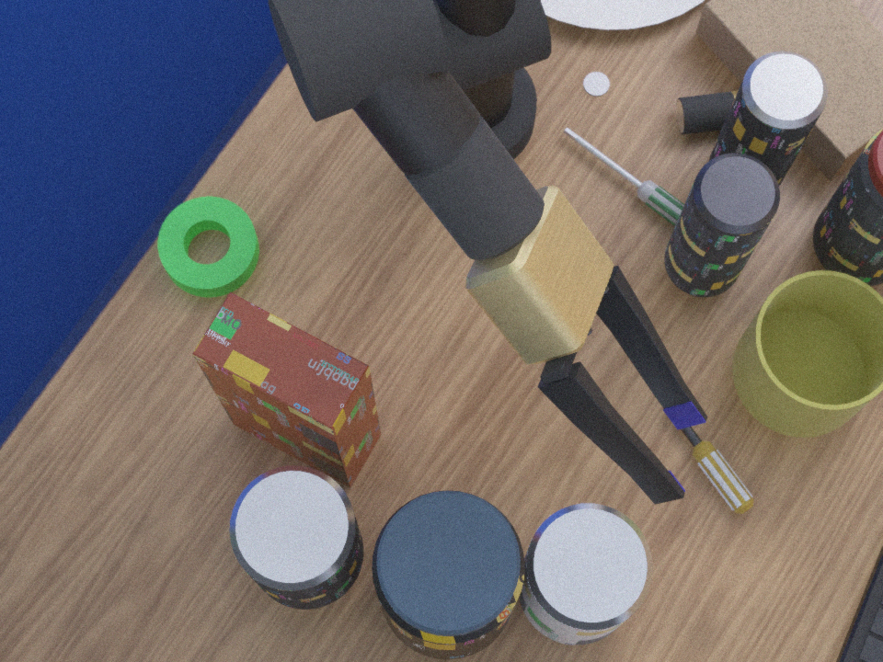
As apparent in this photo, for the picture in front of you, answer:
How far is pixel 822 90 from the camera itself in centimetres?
94.5

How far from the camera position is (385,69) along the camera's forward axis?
2.385 ft

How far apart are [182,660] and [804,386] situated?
1.469 ft

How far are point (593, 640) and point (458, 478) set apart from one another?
5.49 inches

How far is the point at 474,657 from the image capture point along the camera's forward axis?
979mm

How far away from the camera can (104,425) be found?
3.353 feet

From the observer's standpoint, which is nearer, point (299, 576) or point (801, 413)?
point (299, 576)

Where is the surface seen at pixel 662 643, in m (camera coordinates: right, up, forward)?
(0.142, -0.201, 0.982)

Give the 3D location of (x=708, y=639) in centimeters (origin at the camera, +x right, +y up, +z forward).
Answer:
(17.2, -19.9, 98.2)

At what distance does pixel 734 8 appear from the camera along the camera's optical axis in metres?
1.062

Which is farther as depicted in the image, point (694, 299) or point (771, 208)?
point (694, 299)

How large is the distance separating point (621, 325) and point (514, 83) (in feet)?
0.842

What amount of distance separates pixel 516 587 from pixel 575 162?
0.342 meters

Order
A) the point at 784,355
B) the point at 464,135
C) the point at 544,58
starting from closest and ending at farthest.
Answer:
the point at 464,135 → the point at 544,58 → the point at 784,355

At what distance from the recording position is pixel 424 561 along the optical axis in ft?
2.797

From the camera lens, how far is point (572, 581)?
0.883 m

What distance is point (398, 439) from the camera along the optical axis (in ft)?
3.344
